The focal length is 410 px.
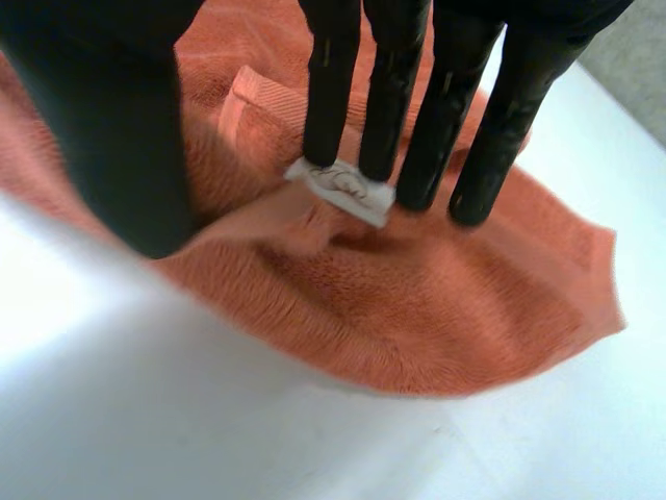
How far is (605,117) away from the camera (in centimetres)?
51.5

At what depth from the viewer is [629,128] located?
1.714 feet

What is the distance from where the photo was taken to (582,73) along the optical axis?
54.6 cm

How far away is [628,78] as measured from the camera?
0.523m

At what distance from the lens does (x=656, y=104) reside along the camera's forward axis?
0.511 meters

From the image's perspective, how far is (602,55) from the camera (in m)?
0.534

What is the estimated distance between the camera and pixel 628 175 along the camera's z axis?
46.8cm

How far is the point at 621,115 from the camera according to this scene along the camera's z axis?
0.527 metres

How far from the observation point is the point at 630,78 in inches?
20.53
